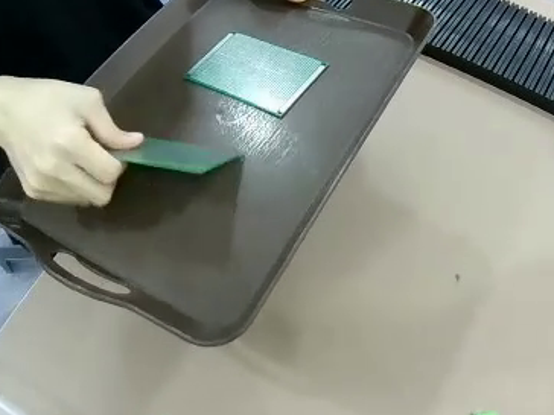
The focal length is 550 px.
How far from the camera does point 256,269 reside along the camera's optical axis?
40.8 cm

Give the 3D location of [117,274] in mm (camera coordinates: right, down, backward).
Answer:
(-126, 51, -419)

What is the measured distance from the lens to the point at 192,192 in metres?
0.454

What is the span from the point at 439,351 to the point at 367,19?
351 mm

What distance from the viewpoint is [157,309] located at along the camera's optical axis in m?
0.391

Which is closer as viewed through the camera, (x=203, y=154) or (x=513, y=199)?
(x=203, y=154)

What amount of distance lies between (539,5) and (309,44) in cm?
49.2

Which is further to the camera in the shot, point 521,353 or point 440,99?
point 440,99

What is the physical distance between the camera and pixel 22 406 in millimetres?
517

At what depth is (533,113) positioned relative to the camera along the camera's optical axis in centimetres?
67.7

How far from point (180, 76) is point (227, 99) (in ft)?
0.213

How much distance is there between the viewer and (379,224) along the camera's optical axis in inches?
23.71

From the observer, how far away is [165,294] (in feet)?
1.327

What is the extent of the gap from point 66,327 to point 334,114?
36.2 centimetres

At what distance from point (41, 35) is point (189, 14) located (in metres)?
0.169

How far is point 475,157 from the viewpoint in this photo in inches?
25.31

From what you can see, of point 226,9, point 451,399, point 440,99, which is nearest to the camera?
point 451,399

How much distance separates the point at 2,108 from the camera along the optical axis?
411 millimetres

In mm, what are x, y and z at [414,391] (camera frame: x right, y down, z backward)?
(133, 178, -499)

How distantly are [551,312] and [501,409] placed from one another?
0.410 ft

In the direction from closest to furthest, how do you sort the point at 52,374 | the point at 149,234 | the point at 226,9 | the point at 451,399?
the point at 149,234, the point at 451,399, the point at 52,374, the point at 226,9

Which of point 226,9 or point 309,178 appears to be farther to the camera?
point 226,9

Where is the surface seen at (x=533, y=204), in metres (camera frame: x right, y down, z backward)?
(0.302, -0.008, -0.602)
